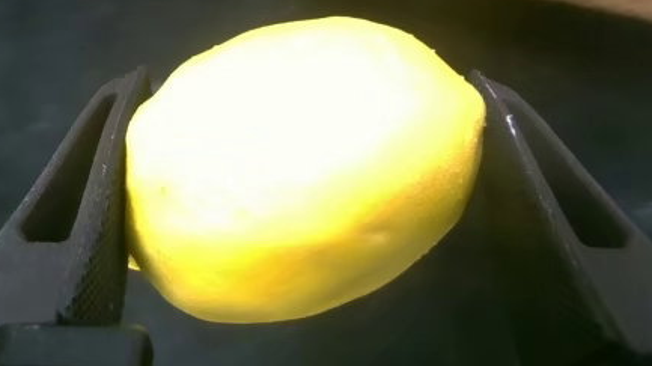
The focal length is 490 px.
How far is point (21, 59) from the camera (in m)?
0.208
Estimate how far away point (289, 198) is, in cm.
8.5
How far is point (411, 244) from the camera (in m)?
0.099
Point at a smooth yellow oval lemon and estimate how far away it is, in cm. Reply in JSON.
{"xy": [304, 136], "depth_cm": 8.9}
